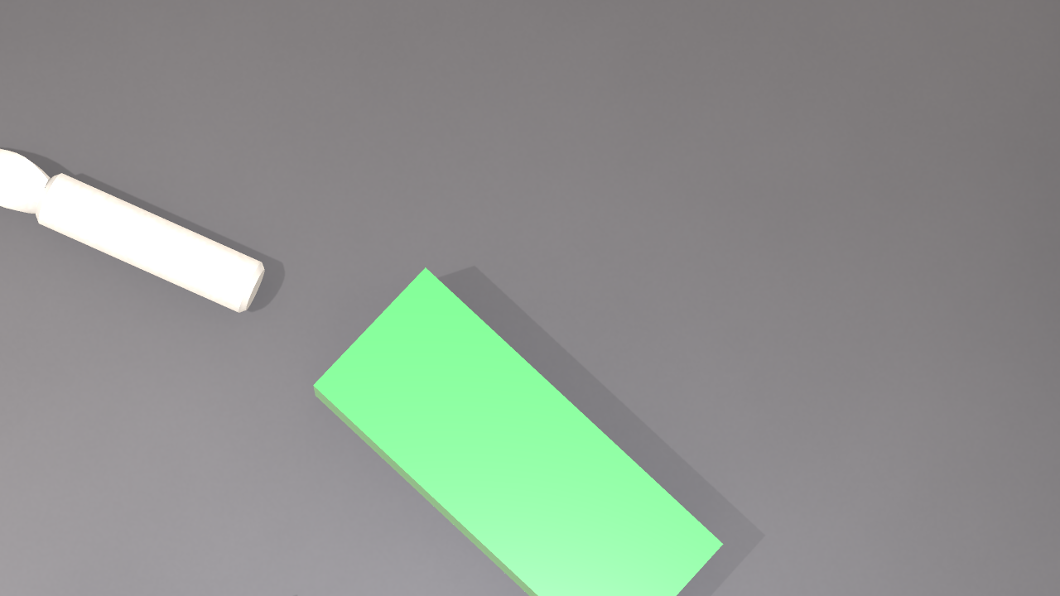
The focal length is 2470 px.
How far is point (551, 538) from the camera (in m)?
0.390
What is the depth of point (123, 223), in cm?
40.0
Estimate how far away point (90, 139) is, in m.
0.410
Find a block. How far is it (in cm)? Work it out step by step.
Location: (509, 454)
Edge pixels: (458, 529), (573, 406)
Size in the image = sqrt((573 - 458)^2 + (529 - 406)^2) = 168 px
Actual size: about 2.7 cm
Distance = focal length * actual size / size in the image = 2470 * 2.7 / 168 = 39.7 cm
